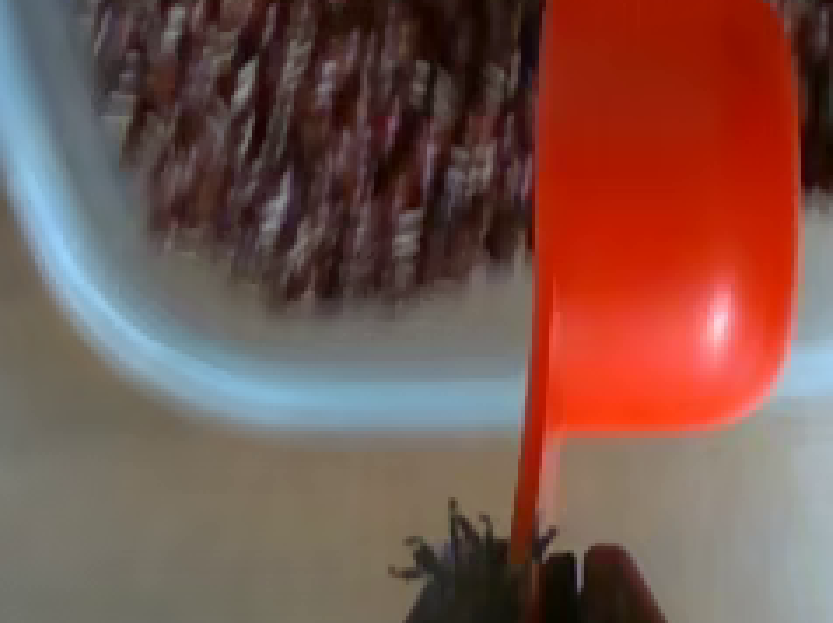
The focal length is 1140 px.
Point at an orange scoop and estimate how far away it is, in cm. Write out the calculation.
Pixel: (663, 68)
Endpoints: (538, 257), (797, 272)
Apparent size = sqrt((797 - 538)^2 + (272 - 257)^2) = 259 px
Real size: about 2.7 cm
Depth = focal length * real size / apparent size = 1140 * 2.7 / 259 = 11.9 cm
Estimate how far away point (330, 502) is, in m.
0.288
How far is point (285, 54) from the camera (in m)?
0.178
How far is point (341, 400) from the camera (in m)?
0.187
